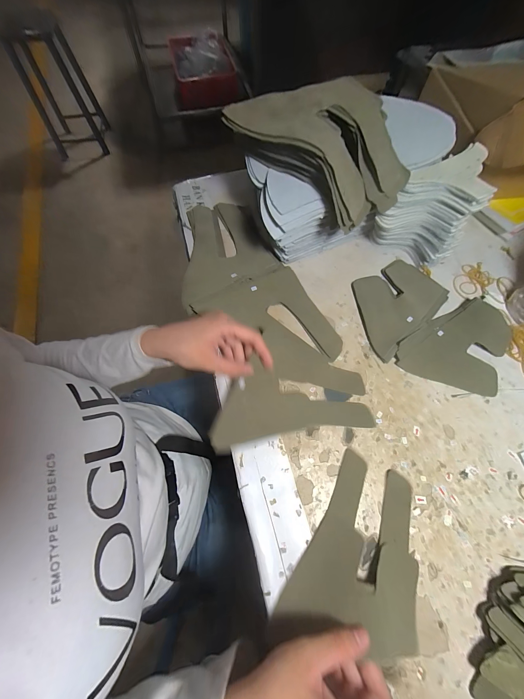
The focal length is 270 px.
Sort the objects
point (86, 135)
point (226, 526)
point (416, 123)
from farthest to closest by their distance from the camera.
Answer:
point (86, 135) > point (226, 526) > point (416, 123)

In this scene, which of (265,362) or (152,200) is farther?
(152,200)

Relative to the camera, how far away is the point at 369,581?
0.846 ft

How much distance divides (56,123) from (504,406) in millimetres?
2755

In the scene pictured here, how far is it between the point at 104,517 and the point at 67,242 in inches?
74.67

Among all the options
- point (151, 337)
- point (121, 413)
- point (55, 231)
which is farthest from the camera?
point (55, 231)

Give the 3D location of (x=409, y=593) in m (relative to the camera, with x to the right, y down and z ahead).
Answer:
(0.143, 0.237, 0.261)

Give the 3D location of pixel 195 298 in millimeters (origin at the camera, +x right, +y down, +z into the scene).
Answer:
(-95, -72, 383)

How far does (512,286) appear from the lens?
1.305ft

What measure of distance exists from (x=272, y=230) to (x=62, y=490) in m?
0.317

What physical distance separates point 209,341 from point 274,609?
0.267 m

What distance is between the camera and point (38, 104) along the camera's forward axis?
169.1cm

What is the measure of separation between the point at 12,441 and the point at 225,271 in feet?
1.009

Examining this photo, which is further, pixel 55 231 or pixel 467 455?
pixel 55 231

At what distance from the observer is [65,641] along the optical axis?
0.148 meters

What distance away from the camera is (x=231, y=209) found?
1.465 ft

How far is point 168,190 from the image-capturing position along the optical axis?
1.671 meters

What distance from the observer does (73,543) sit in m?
0.170

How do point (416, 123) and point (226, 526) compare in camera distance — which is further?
point (226, 526)

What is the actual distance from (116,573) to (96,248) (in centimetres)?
172.8

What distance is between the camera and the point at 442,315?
0.381 meters

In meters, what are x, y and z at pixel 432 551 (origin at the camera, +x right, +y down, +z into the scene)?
(0.177, 0.209, 0.279)

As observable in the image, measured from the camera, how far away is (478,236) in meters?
0.428
